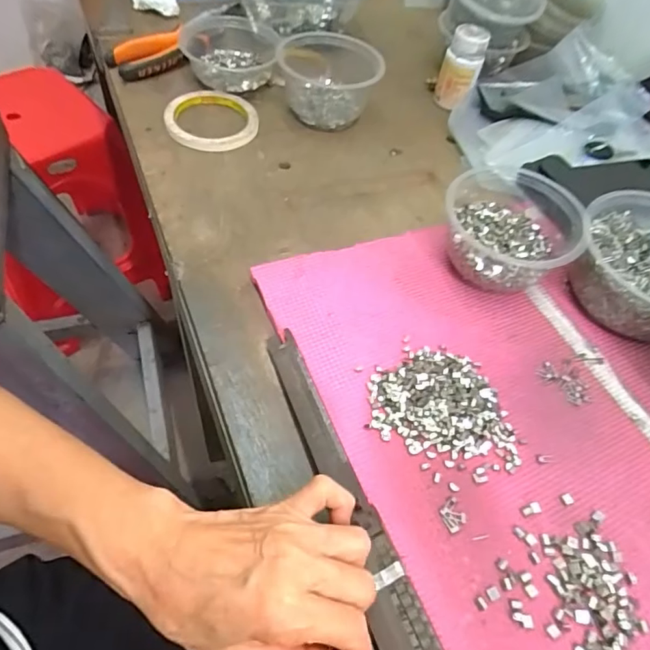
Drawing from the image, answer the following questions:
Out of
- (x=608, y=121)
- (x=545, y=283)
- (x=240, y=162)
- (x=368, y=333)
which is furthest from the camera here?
(x=608, y=121)

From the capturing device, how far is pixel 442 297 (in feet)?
1.39

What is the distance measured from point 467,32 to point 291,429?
489mm

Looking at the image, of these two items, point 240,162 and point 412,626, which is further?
point 240,162

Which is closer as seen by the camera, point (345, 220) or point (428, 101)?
point (345, 220)

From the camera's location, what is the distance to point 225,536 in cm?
25.9

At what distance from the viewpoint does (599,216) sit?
1.394 feet

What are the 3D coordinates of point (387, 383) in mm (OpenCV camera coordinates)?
(45, 43, 362)

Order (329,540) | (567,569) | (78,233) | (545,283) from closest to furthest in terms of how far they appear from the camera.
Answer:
(329,540), (567,569), (545,283), (78,233)

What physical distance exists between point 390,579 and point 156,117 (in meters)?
0.49

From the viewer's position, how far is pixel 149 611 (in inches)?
9.61

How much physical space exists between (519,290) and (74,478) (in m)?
0.36

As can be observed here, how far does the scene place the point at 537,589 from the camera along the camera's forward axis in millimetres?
297

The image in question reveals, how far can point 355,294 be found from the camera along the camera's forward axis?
412mm

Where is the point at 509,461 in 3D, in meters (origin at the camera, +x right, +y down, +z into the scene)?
(0.128, 0.094, 0.344)

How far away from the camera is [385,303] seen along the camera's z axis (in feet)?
1.35

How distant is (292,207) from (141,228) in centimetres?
65.8

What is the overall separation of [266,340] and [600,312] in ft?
0.91

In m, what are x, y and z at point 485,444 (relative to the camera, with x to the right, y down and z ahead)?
(0.113, 0.084, 0.347)

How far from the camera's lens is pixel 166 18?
2.074 ft

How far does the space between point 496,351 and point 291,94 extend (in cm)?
37.2

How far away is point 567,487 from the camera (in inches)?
13.26

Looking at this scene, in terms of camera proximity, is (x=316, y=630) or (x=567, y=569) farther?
(x=567, y=569)
